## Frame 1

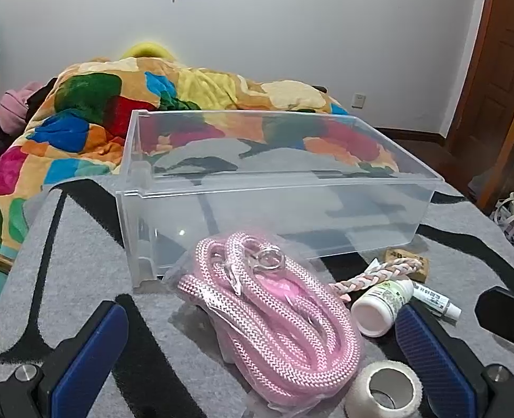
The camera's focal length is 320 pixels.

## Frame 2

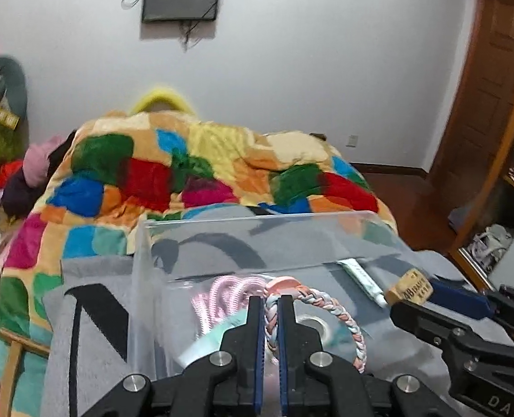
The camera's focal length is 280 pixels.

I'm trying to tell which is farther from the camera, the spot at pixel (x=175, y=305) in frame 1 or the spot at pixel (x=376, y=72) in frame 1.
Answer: spot at pixel (x=376, y=72) in frame 1
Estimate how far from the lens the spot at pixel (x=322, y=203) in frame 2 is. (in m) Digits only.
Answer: 0.642
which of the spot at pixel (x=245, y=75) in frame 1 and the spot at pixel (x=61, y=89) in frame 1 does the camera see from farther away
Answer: spot at pixel (x=245, y=75) in frame 1
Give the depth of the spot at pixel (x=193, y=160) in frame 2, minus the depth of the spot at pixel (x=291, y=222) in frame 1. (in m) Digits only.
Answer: 0.519
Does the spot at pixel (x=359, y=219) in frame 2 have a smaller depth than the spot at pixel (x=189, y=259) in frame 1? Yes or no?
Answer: no
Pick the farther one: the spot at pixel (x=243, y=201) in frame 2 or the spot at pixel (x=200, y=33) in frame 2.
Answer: spot at pixel (x=200, y=33) in frame 2
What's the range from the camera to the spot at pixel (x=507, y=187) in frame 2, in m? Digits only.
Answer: 1.056
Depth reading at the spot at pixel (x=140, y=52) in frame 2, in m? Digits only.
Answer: 1.276
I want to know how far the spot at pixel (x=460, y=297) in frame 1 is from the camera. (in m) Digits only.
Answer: 0.228
